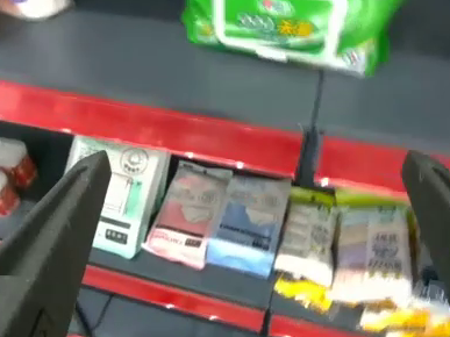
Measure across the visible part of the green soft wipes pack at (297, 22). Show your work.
Physical size ~ 19.2 cm
Edges: (184, 22), (386, 22)
Size in the image = 386 - 184 = 202 px
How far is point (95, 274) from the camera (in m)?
0.699
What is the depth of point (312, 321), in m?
0.623
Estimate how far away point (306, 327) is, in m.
0.625
